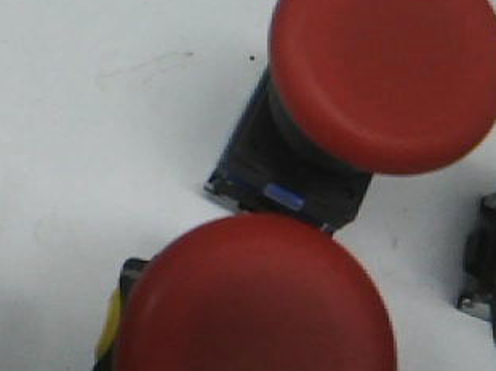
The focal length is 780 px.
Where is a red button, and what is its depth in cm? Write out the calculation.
Pixel: (255, 351)
Opposite edges: (116, 363), (396, 363)
Apparent size = 396 - 116 = 280 px
Physical size ≈ 3.8 cm
Depth = focal length * physical size / apparent size = 780 * 3.8 / 280 = 10.6 cm
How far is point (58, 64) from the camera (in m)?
0.19
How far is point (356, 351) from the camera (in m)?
0.11
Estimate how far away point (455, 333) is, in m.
0.19
